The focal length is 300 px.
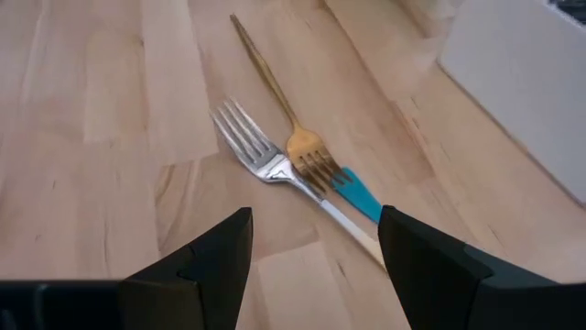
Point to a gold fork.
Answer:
[276,92]

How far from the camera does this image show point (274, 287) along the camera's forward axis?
163 mm

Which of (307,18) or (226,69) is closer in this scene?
(226,69)

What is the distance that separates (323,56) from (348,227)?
0.16 metres

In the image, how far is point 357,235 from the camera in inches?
6.97

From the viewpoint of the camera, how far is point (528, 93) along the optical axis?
0.20m

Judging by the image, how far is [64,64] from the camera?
0.810ft

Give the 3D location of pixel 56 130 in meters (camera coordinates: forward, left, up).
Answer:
(0.212, 0.170, 0.026)

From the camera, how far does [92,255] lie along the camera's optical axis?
0.551 ft

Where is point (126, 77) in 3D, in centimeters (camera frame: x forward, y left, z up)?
(24.1, 13.5, 7.4)

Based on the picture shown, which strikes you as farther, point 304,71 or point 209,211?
point 304,71

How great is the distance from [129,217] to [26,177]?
79 millimetres

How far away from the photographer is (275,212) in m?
0.19

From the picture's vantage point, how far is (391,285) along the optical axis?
16.6 centimetres

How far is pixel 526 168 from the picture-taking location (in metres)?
0.21

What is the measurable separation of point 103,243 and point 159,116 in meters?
0.10

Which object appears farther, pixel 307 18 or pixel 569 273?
pixel 307 18

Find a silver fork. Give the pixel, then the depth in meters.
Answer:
(252, 148), 0.208 meters

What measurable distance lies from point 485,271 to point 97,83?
0.912 feet
